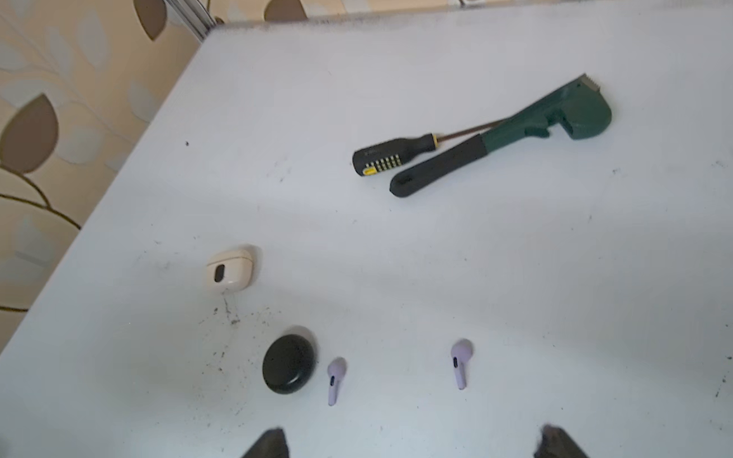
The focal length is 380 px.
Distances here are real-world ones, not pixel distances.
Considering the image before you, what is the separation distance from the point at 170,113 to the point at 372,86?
36.1cm

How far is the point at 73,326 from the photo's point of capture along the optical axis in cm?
51.6

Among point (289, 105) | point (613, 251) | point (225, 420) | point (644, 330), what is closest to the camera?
point (644, 330)

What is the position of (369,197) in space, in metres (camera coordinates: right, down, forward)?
(0.007, -0.033, 0.419)

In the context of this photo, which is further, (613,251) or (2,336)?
(2,336)

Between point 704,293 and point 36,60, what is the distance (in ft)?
2.744

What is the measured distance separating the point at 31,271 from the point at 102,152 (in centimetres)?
19.5

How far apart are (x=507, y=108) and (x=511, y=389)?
27.1 cm

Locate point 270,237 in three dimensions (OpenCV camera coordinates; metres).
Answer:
(-0.106, 0.009, 0.451)

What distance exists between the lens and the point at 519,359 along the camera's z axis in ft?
0.938

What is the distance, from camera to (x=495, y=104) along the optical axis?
40.5cm

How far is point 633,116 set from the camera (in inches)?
13.14

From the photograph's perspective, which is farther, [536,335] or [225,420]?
[225,420]

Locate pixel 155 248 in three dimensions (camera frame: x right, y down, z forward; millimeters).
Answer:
(-266, 24, 522)

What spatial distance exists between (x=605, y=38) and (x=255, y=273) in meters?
0.455

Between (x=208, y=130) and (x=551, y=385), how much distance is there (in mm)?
552

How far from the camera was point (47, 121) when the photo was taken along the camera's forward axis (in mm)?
619

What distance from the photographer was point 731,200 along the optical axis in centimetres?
26.9

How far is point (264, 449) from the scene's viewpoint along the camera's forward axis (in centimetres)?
9.0

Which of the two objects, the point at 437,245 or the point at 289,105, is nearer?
the point at 437,245

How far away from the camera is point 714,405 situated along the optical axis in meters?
0.223

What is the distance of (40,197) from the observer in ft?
2.053

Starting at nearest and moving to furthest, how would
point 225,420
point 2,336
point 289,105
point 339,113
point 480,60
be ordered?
point 225,420, point 480,60, point 339,113, point 289,105, point 2,336
